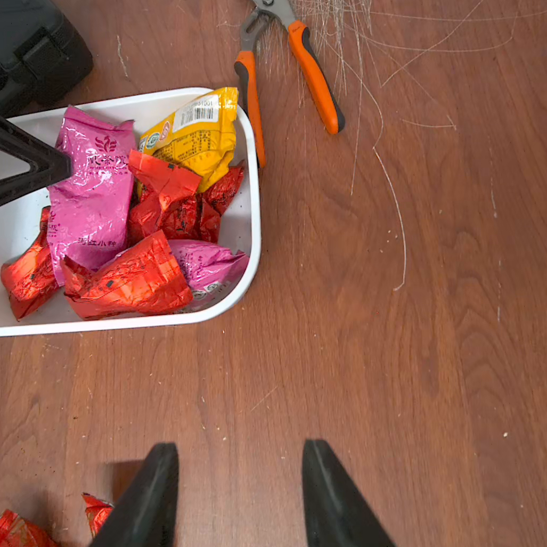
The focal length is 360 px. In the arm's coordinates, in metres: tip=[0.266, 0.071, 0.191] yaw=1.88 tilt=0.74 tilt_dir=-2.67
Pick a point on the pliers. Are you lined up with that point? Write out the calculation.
Pliers: pixel (301, 57)
Going straight down, the gripper lands at: (280, 401)
Offset right in the picture ≈ 0.023 m
Offset up in the picture ≈ 0.271 m
Picture right, in the arm's axes = (cos(yaw), sin(yaw)) = (cos(1.88), sin(1.88)) = (-0.304, 0.953)
Picture up, in the arm's axes = (-sin(yaw), cos(yaw)) = (-0.953, -0.304)
Move = offset right × picture right + offset up × picture up = 0.023 × (-0.304, 0.953) + 0.271 × (-0.953, -0.304) = (-0.265, -0.060) m
New position = tip + move = (0.266, 0.071) + (-0.265, -0.060) = (0.001, 0.011) m
Length of the move = √((-0.265)² + (-0.060)²) = 0.272 m
Lined up (within 0.02 m)? 0.272 ≥ 0.02, so no
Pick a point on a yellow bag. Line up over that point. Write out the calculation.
Yellow bag: pixel (190, 140)
Going straight down, the gripper lands at: (280, 401)
Offset right in the picture ≈ -0.056 m
Offset up in the picture ≈ 0.164 m
Picture right, in the arm's axes = (cos(yaw), sin(yaw)) = (cos(1.88), sin(1.88)) = (-0.304, 0.953)
Picture up, in the arm's axes = (-sin(yaw), cos(yaw)) = (-0.953, -0.304)
Move = offset right × picture right + offset up × picture up = -0.056 × (-0.304, 0.953) + 0.164 × (-0.953, -0.304) = (-0.139, -0.103) m
New position = tip + move = (0.266, 0.071) + (-0.139, -0.103) = (0.127, -0.032) m
Length of the move = √((-0.139)² + (-0.103)²) = 0.173 m
Lined up already (within 0.02 m)? 0.173 ≥ 0.02, so no
